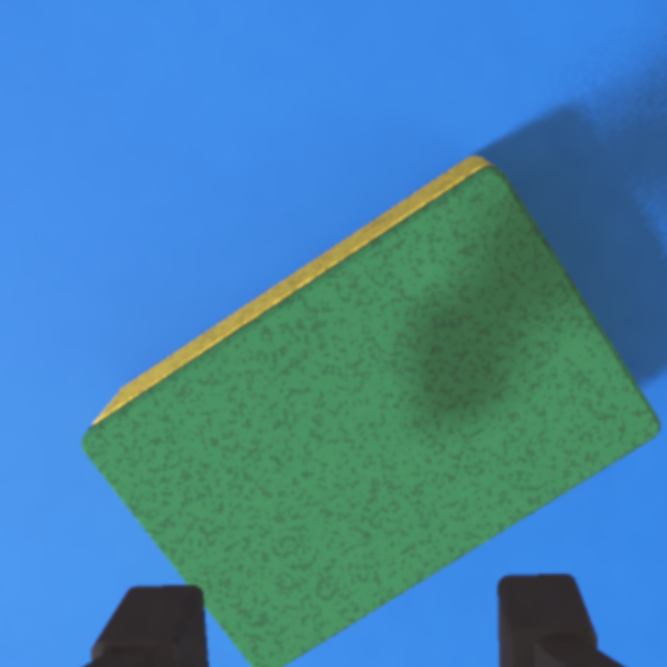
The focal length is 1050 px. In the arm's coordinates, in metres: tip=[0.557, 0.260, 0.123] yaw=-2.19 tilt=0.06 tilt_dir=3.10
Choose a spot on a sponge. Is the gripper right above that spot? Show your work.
Sponge: pixel (372, 417)
Going straight down, the gripper lands at: (358, 475)
Offset right in the picture ≈ 0.004 m
Offset up in the picture ≈ 0.012 m
Picture right, in the arm's axes = (cos(yaw), sin(yaw)) = (cos(-2.19), sin(-2.19)) = (-0.580, -0.814)
Picture up, in the arm's axes = (-sin(yaw), cos(yaw)) = (0.814, -0.580)
Move = offset right × picture right + offset up × picture up = 0.004 × (-0.580, -0.814) + 0.012 × (0.814, -0.580) = (0.007, -0.010) m
New position = tip + move = (0.557, 0.260) + (0.007, -0.010) = (0.564, 0.250) m
Length of the move = √(0.007² + (-0.010)²) = 0.012 m
Lined up (within 0.02 m)? 0.012 < 0.02, so yes
